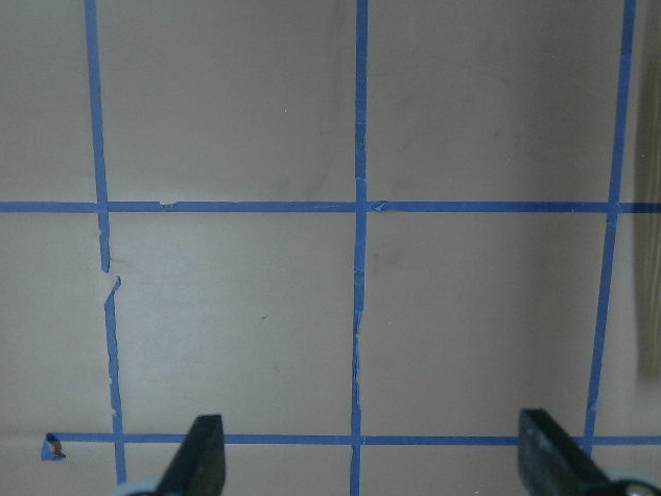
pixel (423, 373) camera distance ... 48 cm
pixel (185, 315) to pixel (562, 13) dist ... 44 cm
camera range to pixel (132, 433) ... 50 cm
